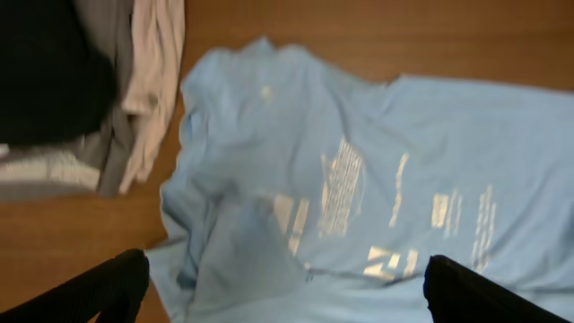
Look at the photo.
Looking at the picture, are the fingertips to the right or to the left of the light blue T-shirt seen at 350,176?

Left

The black garment seen at 56,74: which way does the light blue T-shirt seen at 350,176 have to move to get there, right or left?

Left

Depth from the camera, the black garment seen at 56,74 as reference: is the light blue T-shirt seen at 350,176 closer or farther?

Farther

In the image, going from the light blue T-shirt seen at 350,176 to the black garment seen at 56,74, is the direction up or down?

Up

